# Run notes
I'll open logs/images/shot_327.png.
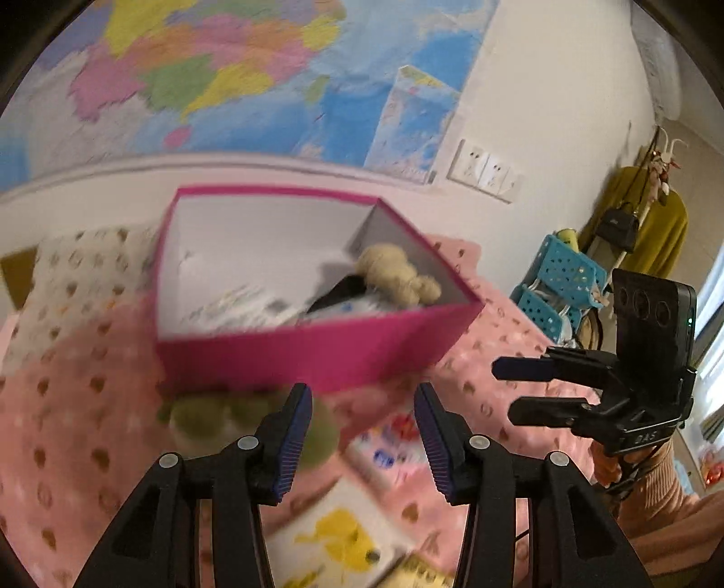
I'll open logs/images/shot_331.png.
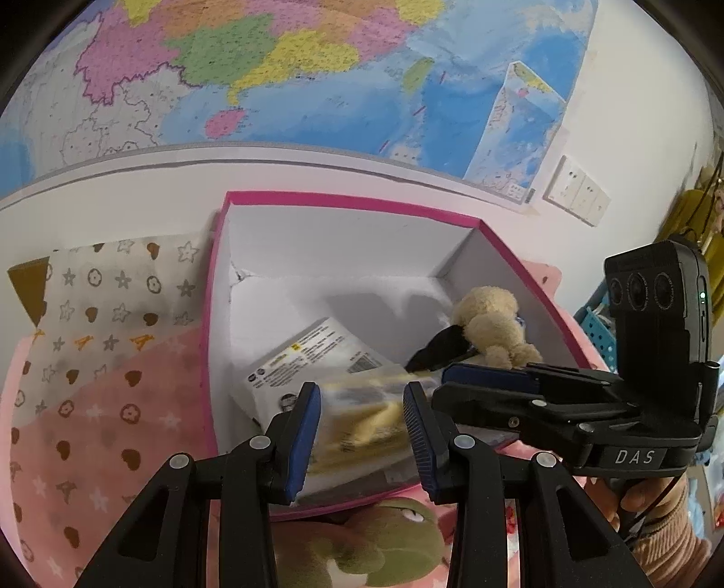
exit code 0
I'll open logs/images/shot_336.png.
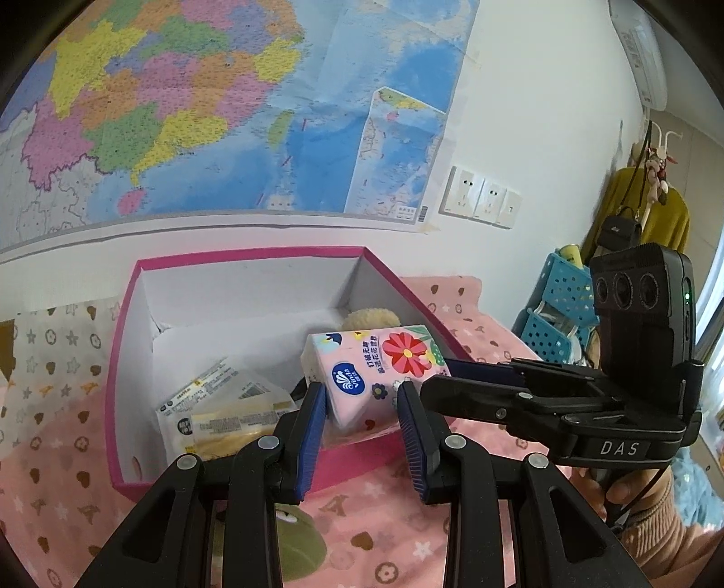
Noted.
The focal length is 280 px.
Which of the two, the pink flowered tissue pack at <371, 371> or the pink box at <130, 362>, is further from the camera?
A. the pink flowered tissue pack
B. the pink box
B
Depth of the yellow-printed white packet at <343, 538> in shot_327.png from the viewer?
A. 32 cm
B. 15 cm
B
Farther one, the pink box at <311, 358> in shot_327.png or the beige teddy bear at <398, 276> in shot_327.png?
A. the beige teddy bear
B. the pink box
A
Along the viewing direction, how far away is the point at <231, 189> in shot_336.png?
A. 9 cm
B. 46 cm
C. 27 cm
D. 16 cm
C
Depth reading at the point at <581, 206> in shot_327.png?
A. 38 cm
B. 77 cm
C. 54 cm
B
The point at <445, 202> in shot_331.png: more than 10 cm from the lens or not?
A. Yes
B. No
A
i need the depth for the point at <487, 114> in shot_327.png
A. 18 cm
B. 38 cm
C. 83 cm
B
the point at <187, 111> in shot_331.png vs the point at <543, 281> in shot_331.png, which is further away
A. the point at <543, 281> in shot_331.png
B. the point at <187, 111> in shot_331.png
A
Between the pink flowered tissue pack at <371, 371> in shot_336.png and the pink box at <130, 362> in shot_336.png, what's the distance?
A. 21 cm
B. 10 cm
A
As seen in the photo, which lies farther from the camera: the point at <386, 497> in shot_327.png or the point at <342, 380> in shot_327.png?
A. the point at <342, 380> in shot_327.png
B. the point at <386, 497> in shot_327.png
A
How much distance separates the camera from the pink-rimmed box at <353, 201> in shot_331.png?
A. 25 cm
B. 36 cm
A
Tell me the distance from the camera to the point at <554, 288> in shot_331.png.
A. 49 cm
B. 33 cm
A
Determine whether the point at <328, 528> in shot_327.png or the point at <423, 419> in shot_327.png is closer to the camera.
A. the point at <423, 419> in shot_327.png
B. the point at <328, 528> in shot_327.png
A
